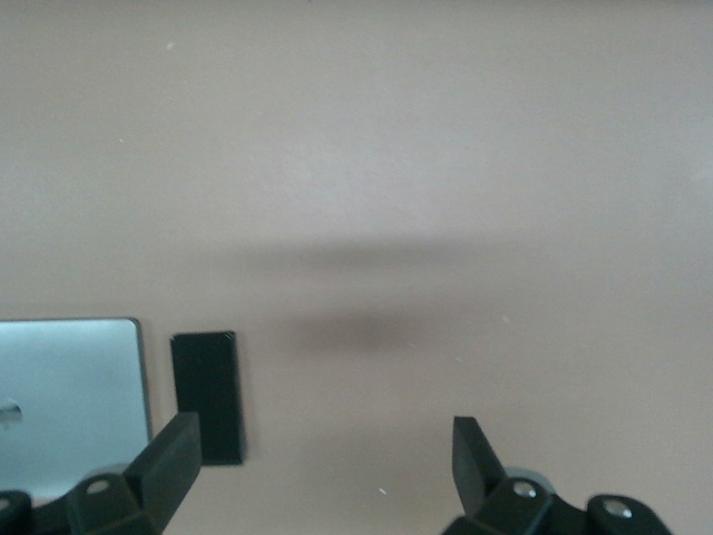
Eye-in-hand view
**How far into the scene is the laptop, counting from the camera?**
48.0 centimeters

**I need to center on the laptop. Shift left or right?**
Left

